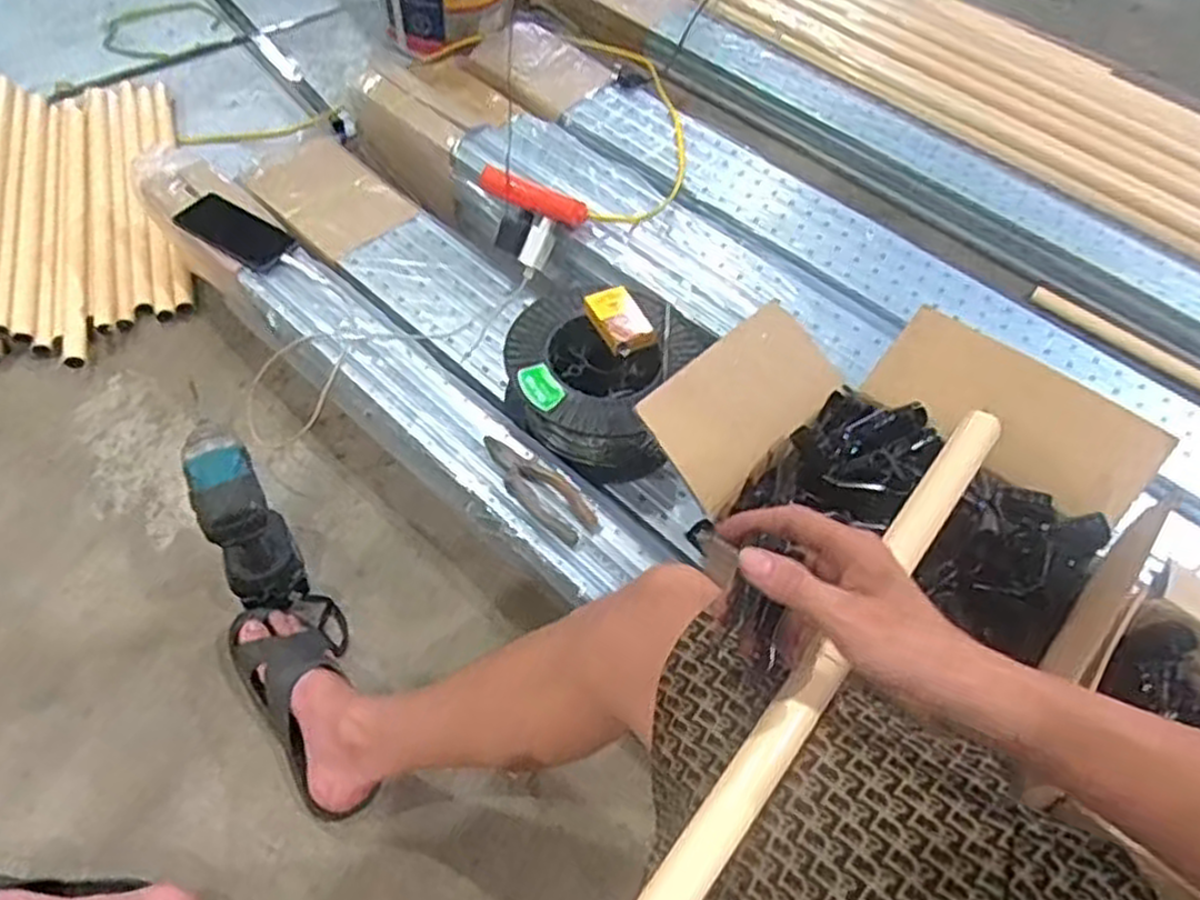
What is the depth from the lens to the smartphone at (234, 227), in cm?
108.5
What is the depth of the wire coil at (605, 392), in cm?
104.6
